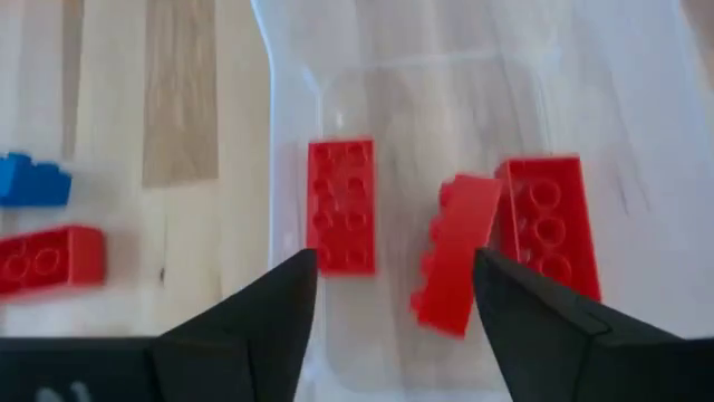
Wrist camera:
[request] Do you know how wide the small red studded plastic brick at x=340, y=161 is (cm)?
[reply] About 3.0 centimetres, judging by the image.
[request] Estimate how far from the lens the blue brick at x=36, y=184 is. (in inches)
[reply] Around 7.5 inches.
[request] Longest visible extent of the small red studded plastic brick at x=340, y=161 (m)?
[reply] Around 0.061 metres long.
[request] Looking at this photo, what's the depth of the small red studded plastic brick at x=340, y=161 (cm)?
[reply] That's 16.6 centimetres.
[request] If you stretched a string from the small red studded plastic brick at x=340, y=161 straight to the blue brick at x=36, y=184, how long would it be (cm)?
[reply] It's about 16.5 centimetres.
